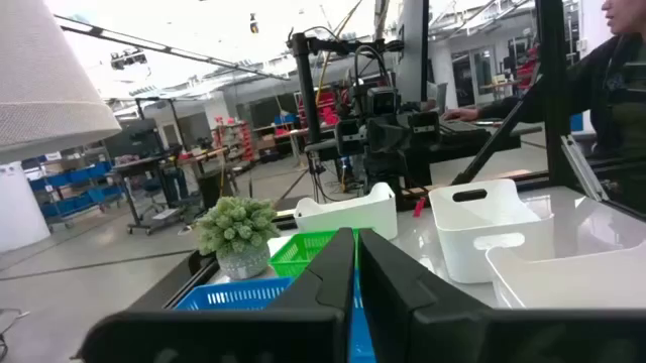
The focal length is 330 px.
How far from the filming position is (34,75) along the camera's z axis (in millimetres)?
145

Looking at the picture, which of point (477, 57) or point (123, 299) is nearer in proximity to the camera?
point (123, 299)

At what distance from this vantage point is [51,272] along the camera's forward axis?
9.679 feet

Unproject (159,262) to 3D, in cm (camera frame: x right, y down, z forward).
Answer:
(-134.6, 63.4, 263.4)

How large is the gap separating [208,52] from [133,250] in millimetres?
2750

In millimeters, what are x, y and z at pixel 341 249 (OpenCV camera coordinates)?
(4, 17, 86)

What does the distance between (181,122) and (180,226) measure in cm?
170.0

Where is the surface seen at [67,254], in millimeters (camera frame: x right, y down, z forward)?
(-2660, 721, 3319)

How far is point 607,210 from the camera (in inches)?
21.54

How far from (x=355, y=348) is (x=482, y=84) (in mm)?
4577

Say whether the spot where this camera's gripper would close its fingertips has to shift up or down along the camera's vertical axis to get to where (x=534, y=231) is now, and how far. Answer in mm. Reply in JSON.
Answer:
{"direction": "down", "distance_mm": 39}

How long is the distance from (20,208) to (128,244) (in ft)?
5.625

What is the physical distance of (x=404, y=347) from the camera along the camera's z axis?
0.200ft

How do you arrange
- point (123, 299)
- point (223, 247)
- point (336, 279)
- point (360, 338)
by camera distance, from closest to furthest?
1. point (336, 279)
2. point (360, 338)
3. point (223, 247)
4. point (123, 299)

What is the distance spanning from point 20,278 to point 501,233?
406.7cm

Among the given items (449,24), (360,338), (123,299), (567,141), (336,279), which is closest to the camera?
(336,279)

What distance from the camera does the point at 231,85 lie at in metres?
4.607

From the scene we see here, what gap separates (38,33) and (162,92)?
195.94 inches

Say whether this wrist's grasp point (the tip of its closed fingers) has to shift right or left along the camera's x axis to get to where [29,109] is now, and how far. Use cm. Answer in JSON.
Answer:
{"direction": "left", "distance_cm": 13.4}

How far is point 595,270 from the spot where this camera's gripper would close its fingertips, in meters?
0.356

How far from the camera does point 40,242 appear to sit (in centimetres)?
383.9

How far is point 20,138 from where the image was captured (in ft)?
0.419

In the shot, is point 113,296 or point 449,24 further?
point 449,24

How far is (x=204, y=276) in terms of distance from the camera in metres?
0.600

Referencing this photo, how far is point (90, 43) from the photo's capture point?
417.0 cm

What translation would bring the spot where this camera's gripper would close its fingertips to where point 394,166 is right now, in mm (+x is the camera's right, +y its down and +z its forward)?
(168, -65, 744)

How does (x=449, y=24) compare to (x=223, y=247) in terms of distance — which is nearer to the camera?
(x=223, y=247)
